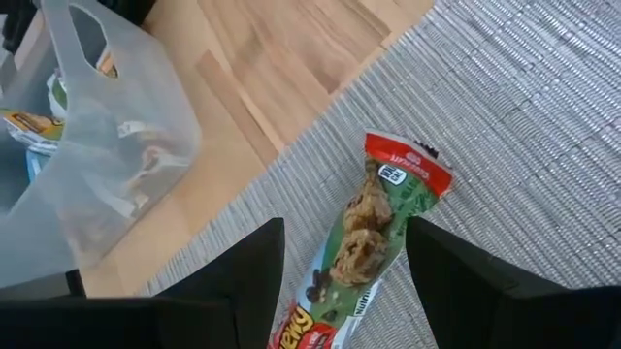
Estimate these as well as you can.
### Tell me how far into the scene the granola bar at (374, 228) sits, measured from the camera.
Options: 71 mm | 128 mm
128 mm

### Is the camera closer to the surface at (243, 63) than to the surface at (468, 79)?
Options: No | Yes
No

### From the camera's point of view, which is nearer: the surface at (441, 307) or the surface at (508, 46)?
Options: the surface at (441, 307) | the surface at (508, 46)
the surface at (441, 307)

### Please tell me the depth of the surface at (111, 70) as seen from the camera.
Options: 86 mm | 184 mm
184 mm

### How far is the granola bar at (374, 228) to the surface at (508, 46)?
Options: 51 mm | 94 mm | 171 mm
94 mm

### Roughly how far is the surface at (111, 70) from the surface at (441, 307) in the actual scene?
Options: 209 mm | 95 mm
209 mm

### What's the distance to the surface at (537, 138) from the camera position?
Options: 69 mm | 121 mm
121 mm

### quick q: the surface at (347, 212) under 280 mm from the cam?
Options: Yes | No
Yes

